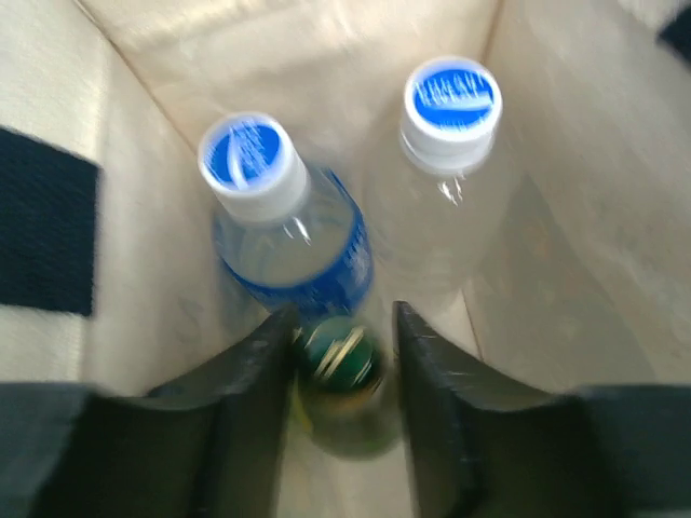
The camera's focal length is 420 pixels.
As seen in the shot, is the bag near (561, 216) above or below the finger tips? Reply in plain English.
In the shot, the bag near (561, 216) is above the finger tips.
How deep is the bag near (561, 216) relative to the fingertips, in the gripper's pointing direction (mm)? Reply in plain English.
Projected onto the approach axis, the distance from the fingertips to the bag near (561, 216) comes to 29 millimeters.
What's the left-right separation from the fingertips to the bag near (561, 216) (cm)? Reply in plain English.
The left-right offset of the bag near (561, 216) with respect to the end effector is 8.0 centimeters to the right.
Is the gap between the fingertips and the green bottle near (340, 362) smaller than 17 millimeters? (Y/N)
N
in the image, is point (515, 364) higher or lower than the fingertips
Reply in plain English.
In the image, point (515, 364) appears lower than the fingertips.
